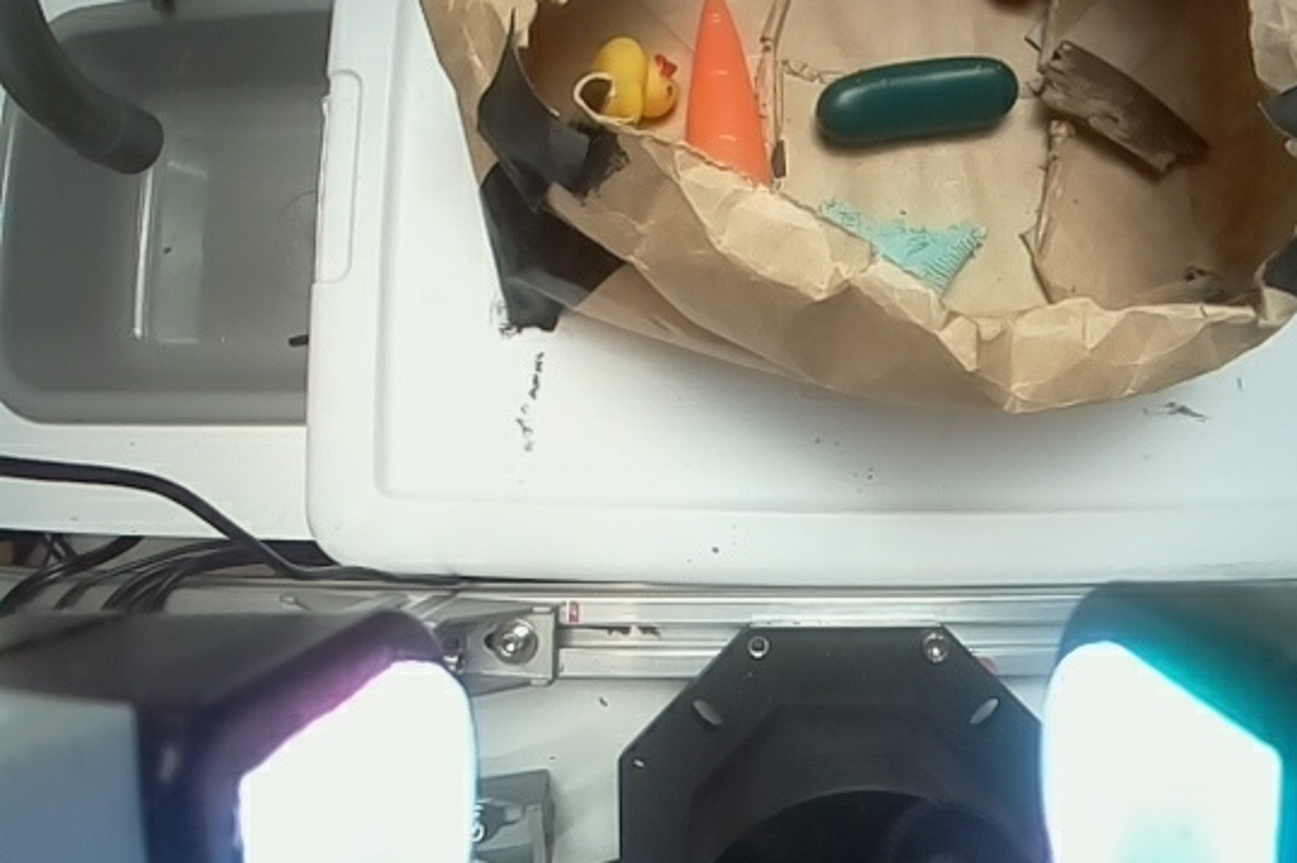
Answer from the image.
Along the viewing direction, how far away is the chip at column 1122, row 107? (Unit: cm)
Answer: Approximately 28.0 cm
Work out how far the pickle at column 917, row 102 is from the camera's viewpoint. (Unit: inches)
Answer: Approximately 11.1 in
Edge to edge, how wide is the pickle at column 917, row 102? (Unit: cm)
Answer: Approximately 2.9 cm
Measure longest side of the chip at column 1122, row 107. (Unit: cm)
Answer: Approximately 6.7 cm
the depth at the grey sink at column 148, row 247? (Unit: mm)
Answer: Approximately 311 mm
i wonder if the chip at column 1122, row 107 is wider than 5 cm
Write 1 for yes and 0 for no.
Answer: 0
